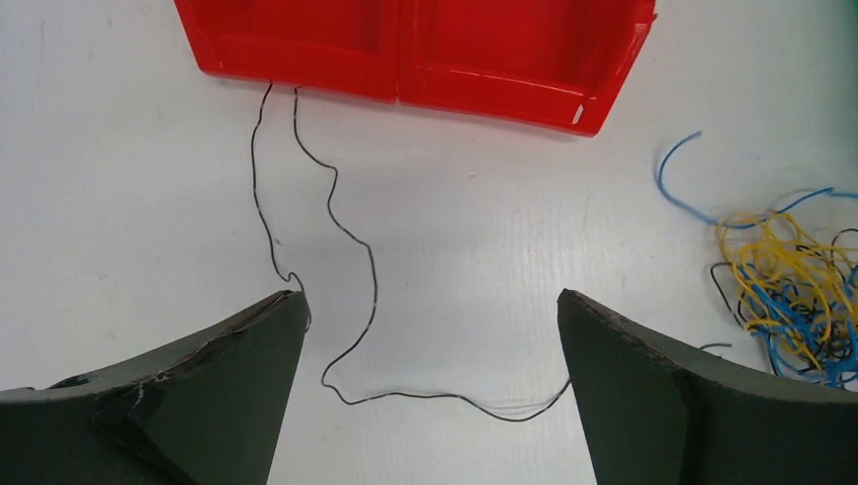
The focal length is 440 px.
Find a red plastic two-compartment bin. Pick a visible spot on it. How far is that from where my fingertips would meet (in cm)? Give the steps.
Where the fingertips would meet: pixel (430, 301), depth ≈ 14.9 cm
Red plastic two-compartment bin: pixel (516, 60), depth ≈ 28.2 cm
Ahead = object depth − fingertip depth = 28.2 − 14.9 = 13.3 cm
Right of the fingertips ≈ 5.4 cm
Down from the fingertips ≈ -13.9 cm
Distance = √(ahead² + right² + down²) = √(13.3² + 5.4² + (-13.9)²) = 20.0 cm
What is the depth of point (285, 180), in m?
0.29
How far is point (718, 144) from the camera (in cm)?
28.2
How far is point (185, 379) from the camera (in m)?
0.08
